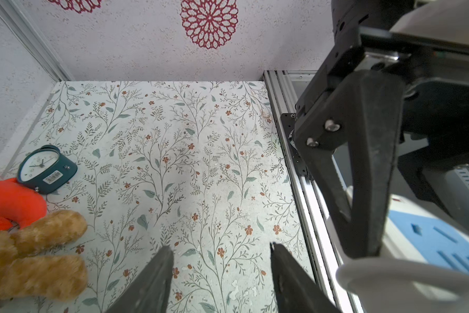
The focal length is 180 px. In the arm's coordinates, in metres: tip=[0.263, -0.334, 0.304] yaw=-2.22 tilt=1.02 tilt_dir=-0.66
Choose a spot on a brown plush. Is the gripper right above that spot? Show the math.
Brown plush: at (22, 275)
Where the gripper would land: (224, 266)
Gap right in the image ~ -0.310 m
Gap up in the image ~ -0.015 m
Image right, in the arm's axes = (cos(yaw), sin(yaw)) = (cos(-2.22), sin(-2.22)) = (-0.605, -0.797)
Image up, in the arm's axes = (-sin(yaw), cos(yaw)) = (0.797, -0.605)
Move = gap right * image right + gap up * image up = -0.310 * (-0.605, -0.797) + (-0.015) * (0.797, -0.605) = (0.176, 0.256) m
Target = tip + move = (0.263, -0.334) + (0.176, 0.256) = (0.439, -0.078) m
Length of the move = sqrt(0.176**2 + 0.256**2) = 0.311 m
Lined up (within 0.02 m)? 0.311 >= 0.02, so no
